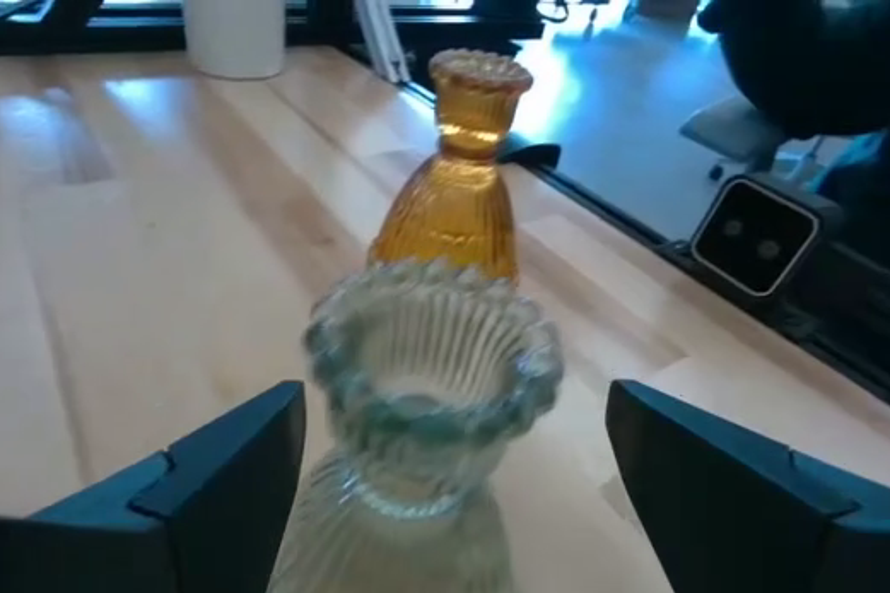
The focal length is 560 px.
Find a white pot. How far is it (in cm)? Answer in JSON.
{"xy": [233, 26], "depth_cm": 41.6}
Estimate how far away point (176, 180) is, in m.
0.302
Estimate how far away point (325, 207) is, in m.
0.298
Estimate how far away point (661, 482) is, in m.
0.088
